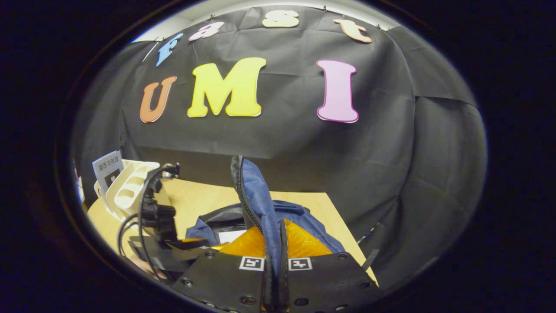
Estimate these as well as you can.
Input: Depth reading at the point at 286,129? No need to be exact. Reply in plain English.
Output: 20in from the camera.
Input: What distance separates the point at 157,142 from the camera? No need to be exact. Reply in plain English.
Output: I'd say 22in.
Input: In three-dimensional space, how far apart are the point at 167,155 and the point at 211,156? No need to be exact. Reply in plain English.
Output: 12in
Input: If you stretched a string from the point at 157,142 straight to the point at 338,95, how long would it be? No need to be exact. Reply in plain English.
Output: They're about 36in apart.
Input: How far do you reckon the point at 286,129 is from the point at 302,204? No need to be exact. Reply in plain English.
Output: Approximately 14in.
